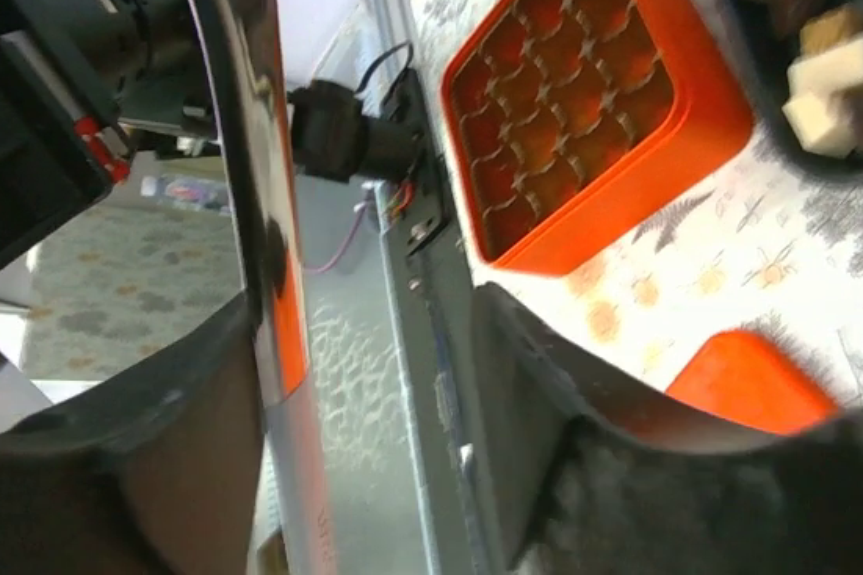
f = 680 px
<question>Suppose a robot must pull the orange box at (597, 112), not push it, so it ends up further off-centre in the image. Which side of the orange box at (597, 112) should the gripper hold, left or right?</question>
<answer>right</answer>
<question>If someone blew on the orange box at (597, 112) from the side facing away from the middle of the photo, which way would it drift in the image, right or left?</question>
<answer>left</answer>
